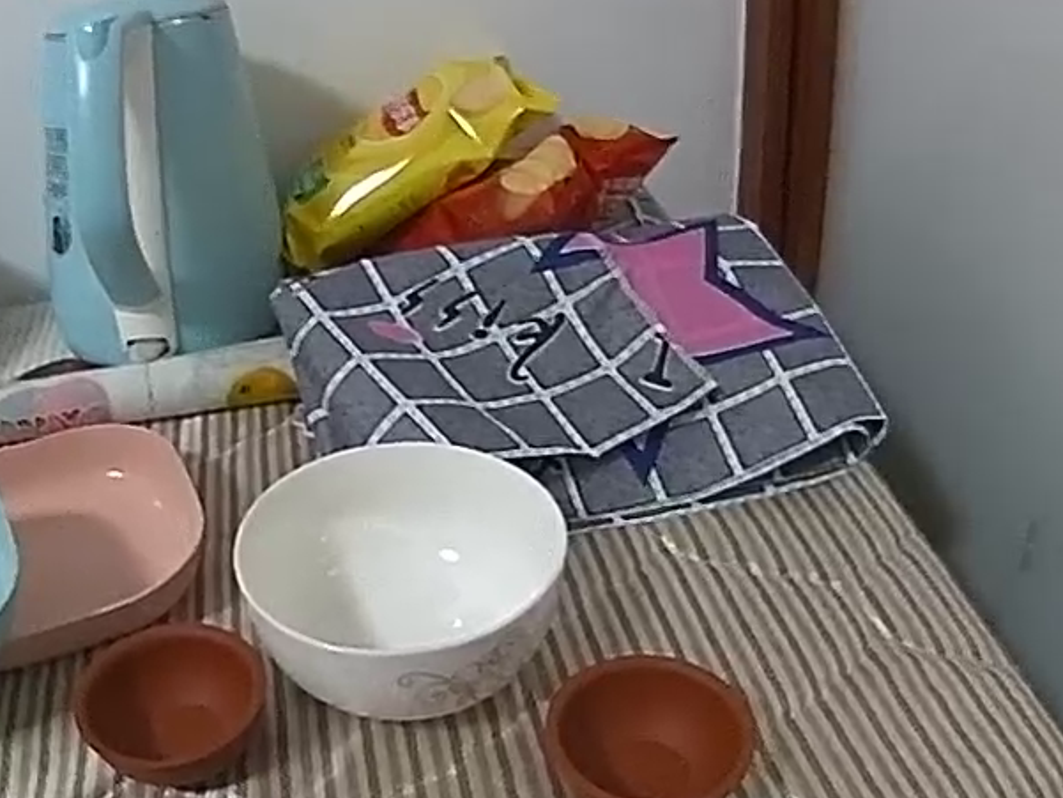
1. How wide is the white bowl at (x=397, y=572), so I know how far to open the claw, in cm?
11.8
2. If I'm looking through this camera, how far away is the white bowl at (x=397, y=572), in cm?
44.3
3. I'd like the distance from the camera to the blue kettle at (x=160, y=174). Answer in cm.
55.0
